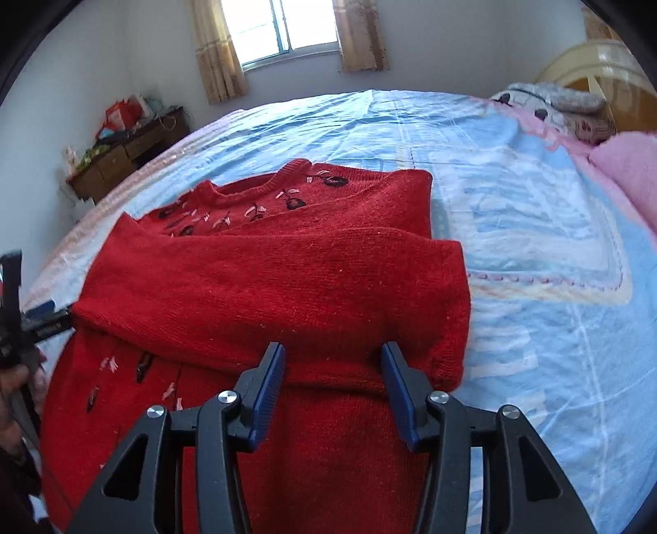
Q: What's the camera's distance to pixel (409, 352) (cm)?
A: roughly 11.1 centimetres
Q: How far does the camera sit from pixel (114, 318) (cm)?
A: roughly 14.9 centimetres
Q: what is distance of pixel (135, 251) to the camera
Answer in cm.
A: roughly 21.9 centimetres
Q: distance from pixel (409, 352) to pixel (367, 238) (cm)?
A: roughly 6.9 centimetres
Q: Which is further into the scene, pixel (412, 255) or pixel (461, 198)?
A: pixel (461, 198)
